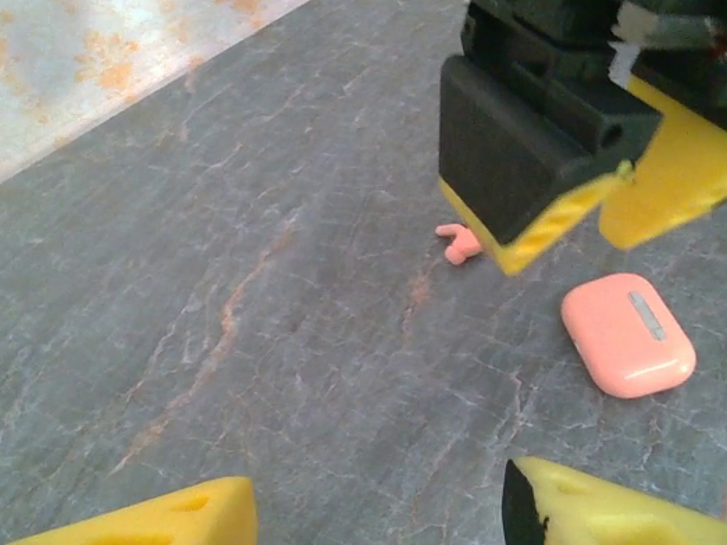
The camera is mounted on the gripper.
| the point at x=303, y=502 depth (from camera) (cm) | 24.7 |
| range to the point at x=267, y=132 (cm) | 42.5 |
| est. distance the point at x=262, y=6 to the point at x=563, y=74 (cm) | 47.6 |
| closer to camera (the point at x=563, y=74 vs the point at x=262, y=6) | point at x=563, y=74 |
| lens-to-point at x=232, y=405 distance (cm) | 28.6 |
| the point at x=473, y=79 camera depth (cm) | 15.6 |
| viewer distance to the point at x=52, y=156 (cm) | 47.5 |
